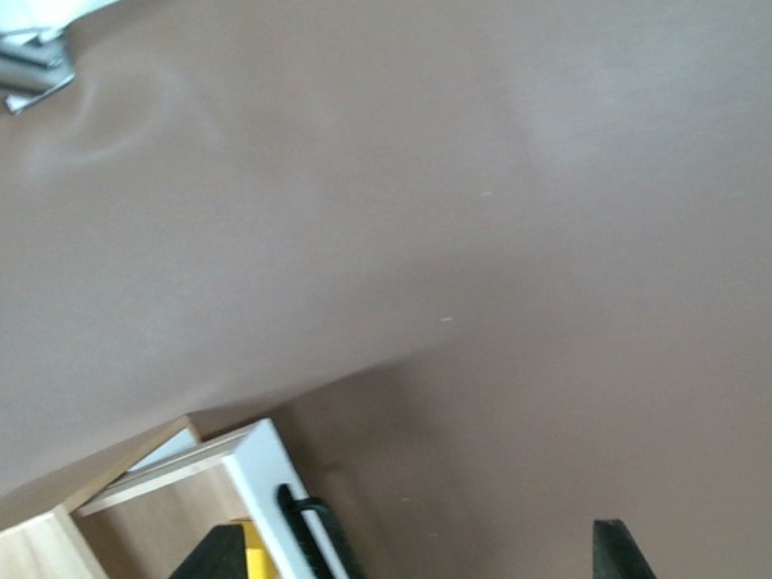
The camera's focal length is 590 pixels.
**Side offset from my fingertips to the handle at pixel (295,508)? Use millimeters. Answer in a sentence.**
Centering the tool tip on the handle at pixel (295,508) calls for a sideways translation of 132 mm to the left.

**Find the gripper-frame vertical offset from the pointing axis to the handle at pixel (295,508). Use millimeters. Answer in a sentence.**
The TCP, moving up or down in the tool frame to center on the handle at pixel (295,508), needs to go 151 mm down.

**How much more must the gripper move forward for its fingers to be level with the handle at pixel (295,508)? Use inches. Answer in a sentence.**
The forward distance from the fingertips along the tool axis to the handle at pixel (295,508) is 13.5 in.

